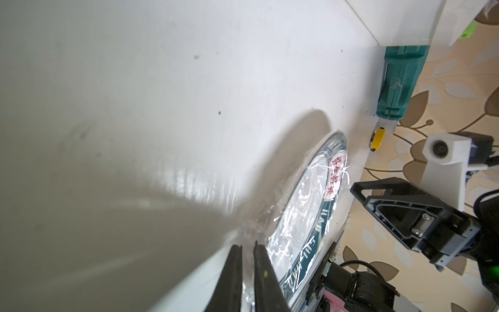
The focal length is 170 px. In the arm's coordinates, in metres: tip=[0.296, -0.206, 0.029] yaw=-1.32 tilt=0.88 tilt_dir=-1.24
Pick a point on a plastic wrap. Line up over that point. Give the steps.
Plastic wrap: pixel (295, 231)
Going straight down, the gripper lands at: (228, 238)
Offset right in the picture ≈ 0.060 m
Offset up in the picture ≈ -0.031 m (as if seen from straight overhead; perspective puts the point's pixel above the landing spot)
Picture right, in the arm's axes = (cos(yaw), sin(yaw)) = (cos(-1.32), sin(-1.32)) = (0.248, -0.969)
Picture up, in the arm's axes = (-sin(yaw), cos(yaw)) = (0.969, 0.248)
Move = offset right × picture right + offset up × picture up = 0.060 × (0.248, -0.969) + (-0.031) × (0.969, 0.248) = (-0.015, -0.066) m
Goal = tip + move = (0.296, -0.206) + (-0.015, -0.066) = (0.281, -0.272) m
Length of the move = √((-0.015)² + (-0.066)²) = 0.068 m
Lined up before the move (within 0.02 m)? 0.068 ≥ 0.02, so no
